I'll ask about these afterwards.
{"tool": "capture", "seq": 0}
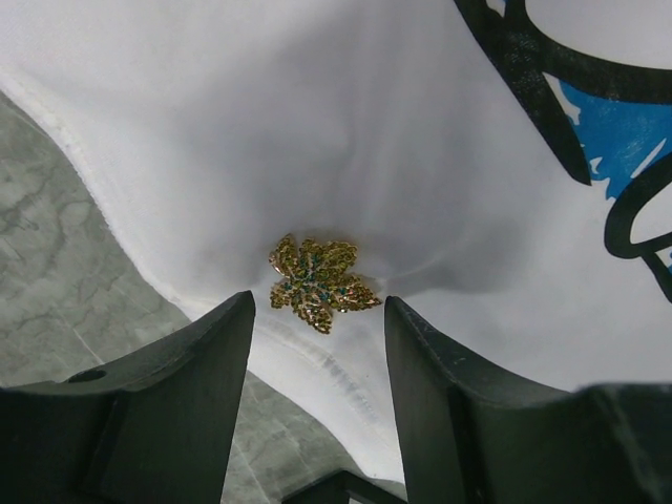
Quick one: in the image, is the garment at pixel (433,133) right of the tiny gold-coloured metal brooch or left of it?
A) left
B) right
B
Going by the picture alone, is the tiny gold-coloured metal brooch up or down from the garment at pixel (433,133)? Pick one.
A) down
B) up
A
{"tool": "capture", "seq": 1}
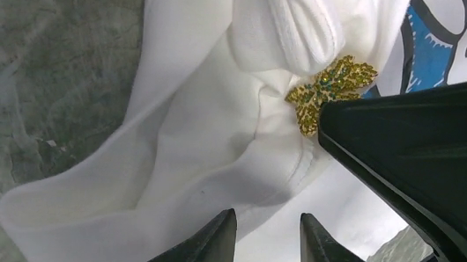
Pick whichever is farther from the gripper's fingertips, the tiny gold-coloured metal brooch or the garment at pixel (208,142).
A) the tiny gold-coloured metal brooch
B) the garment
A
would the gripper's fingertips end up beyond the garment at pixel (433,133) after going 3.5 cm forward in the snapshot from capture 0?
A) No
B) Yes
B
